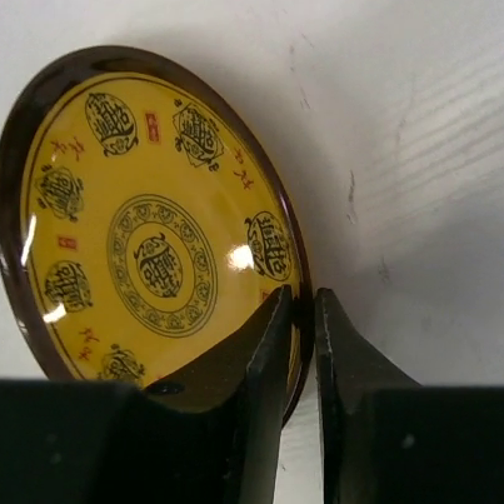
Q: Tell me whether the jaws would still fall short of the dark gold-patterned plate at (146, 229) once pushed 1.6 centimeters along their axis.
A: Yep
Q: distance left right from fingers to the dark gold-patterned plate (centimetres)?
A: 5.9 left
